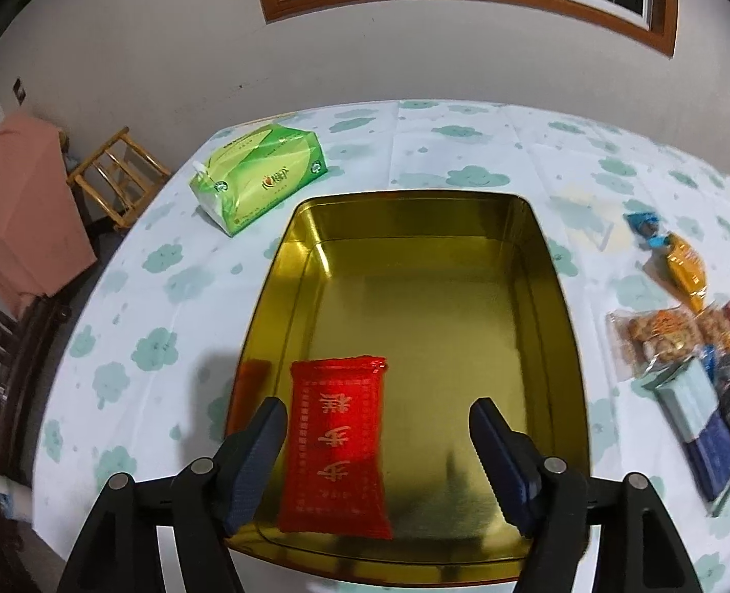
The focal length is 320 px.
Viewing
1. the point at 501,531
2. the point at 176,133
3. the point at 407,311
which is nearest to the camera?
the point at 501,531

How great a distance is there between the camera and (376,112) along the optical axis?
451 mm

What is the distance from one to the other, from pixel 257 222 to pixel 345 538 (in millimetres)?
293

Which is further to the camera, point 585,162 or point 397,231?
point 585,162

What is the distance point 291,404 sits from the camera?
0.177 meters

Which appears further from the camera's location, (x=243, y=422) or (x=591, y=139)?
(x=591, y=139)

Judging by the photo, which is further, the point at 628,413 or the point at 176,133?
the point at 176,133

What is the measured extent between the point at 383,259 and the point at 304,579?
0.234 m

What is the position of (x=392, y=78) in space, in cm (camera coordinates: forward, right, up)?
(94.7, 8.8, 79.9)

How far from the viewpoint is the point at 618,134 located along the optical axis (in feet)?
1.220

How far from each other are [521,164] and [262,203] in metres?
0.293

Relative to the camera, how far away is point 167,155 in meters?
1.255

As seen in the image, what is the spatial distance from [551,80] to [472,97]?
32.2 cm

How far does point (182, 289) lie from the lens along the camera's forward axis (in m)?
0.276

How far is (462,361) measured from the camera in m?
0.192

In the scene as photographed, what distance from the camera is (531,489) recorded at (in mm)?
59

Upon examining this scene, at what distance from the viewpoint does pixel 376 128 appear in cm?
40.8

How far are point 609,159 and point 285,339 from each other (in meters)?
0.475

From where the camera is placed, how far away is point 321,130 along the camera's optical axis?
432 mm

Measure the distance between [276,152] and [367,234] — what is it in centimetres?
14.4

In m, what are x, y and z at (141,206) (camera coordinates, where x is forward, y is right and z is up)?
(1.124, -1.006, 0.423)

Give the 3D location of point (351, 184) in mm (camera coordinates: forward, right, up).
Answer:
(325, -15, 121)

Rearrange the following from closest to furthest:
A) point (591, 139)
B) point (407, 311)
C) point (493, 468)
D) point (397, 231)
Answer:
1. point (493, 468)
2. point (407, 311)
3. point (397, 231)
4. point (591, 139)
